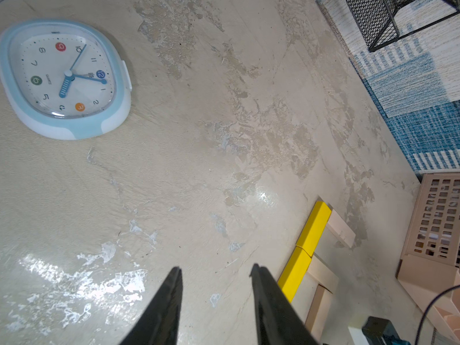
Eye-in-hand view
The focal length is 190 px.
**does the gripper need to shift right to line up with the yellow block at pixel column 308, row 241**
yes

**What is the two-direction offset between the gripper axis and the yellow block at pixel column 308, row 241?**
right: 14.8 cm, then down: 17.1 cm

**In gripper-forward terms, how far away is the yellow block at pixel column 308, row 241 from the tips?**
18.5 cm

